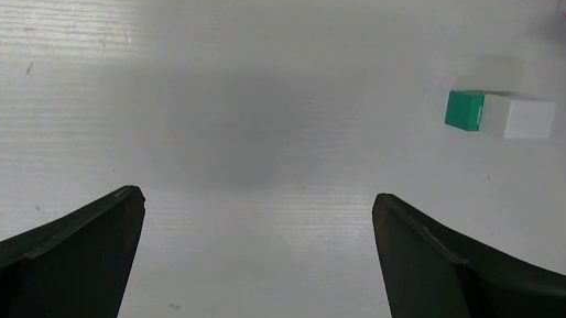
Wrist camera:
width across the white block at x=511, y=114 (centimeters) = 3
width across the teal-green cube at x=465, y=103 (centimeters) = 3
